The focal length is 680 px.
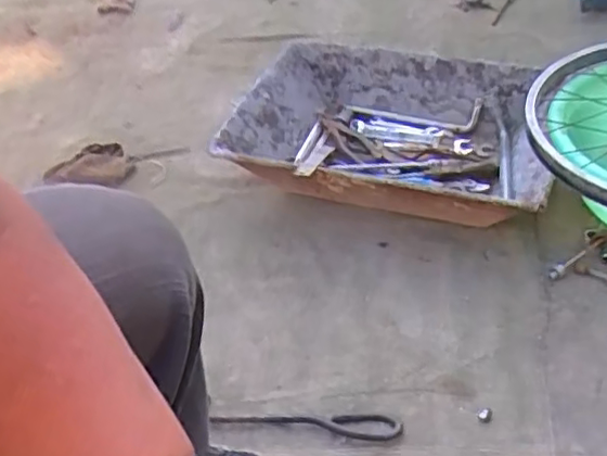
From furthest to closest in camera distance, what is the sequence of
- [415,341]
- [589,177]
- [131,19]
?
[131,19]
[415,341]
[589,177]

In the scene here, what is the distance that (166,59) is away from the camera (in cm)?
144.4

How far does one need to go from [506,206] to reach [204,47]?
0.85 metres

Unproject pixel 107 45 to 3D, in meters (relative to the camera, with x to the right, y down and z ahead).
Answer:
(-0.416, -0.391, 1.502)

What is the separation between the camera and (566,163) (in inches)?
29.95

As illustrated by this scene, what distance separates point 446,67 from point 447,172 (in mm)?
189

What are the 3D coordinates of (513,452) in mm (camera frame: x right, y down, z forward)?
(223, 239, 706)

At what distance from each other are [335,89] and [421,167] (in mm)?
256

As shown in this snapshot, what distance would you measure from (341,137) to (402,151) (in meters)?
0.10

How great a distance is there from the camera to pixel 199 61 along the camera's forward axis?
1.41m

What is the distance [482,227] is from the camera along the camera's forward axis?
35.72 inches

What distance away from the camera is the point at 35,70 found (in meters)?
1.49

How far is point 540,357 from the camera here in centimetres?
77.5

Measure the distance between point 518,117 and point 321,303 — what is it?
41.8 centimetres

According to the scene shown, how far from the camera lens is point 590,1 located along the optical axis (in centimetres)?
112.8

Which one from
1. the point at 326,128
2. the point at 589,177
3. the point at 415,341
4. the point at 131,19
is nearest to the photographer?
the point at 589,177

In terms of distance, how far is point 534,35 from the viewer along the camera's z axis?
1180 millimetres

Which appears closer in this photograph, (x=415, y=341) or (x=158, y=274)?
(x=158, y=274)

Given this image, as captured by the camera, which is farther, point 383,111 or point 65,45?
point 65,45

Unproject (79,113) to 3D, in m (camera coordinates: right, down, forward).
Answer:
(-0.424, -0.219, 1.346)

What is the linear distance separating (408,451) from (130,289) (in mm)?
468

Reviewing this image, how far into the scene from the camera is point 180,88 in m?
1.39

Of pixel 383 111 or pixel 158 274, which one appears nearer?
pixel 158 274
